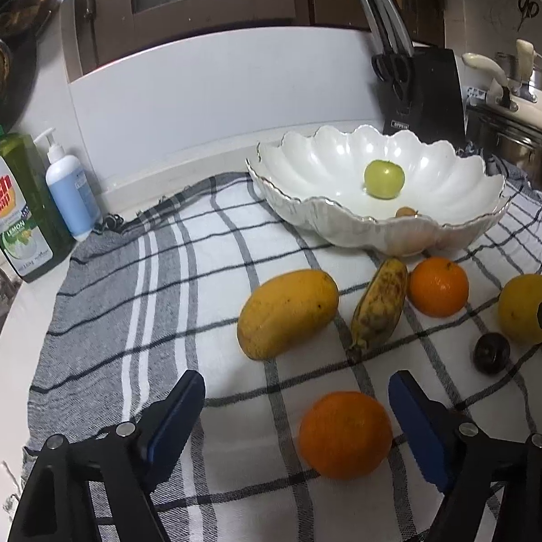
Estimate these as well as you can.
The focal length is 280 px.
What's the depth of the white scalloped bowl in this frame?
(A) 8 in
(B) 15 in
(A) 8 in
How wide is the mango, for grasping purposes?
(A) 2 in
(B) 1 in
(A) 2 in
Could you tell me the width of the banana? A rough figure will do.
1 in
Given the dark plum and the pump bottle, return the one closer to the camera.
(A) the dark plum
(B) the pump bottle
(A) the dark plum
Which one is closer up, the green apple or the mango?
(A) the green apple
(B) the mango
(B) the mango
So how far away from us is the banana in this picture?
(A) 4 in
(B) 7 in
(B) 7 in
